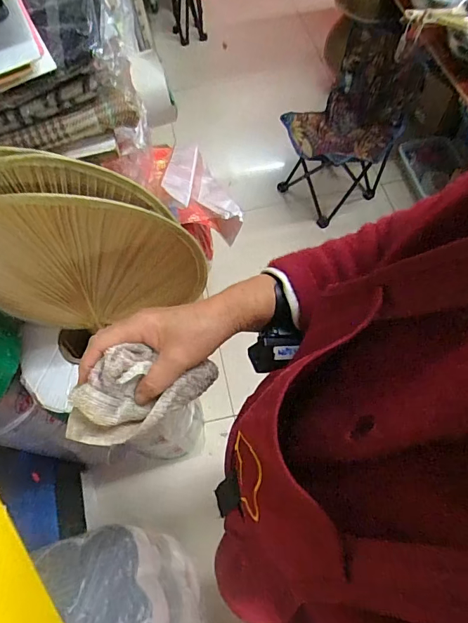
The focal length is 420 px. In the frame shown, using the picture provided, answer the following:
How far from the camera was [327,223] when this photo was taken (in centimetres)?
169.1

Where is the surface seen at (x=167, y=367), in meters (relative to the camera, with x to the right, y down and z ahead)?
(-0.058, 0.049, 0.367)

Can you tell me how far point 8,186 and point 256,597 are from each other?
502 mm

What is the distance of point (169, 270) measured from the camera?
624mm

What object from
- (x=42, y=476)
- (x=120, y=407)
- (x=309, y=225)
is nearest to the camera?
(x=120, y=407)

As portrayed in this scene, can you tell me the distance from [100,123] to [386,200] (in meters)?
1.665

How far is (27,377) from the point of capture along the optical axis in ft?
2.218

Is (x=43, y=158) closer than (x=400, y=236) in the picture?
No

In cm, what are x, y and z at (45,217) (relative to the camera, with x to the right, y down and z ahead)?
(-20.1, -10.1, 44.7)

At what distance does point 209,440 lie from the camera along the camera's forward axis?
1.346 m

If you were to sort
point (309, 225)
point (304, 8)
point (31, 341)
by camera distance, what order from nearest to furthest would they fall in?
1. point (31, 341)
2. point (309, 225)
3. point (304, 8)

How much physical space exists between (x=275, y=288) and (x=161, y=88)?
872mm

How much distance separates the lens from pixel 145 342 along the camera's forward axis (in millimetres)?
368

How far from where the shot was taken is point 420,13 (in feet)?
3.987

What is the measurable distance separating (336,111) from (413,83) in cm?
27.1

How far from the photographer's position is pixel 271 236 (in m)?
1.701

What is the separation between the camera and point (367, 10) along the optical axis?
5.972ft

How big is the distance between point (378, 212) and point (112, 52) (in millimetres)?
1642

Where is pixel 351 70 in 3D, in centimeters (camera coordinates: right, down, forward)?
(41.1, -84.3, 146.4)

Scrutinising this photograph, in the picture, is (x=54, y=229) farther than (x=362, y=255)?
Yes

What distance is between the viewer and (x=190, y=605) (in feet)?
2.788

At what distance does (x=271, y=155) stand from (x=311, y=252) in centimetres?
250.2

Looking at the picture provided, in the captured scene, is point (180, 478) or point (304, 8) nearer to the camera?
point (180, 478)
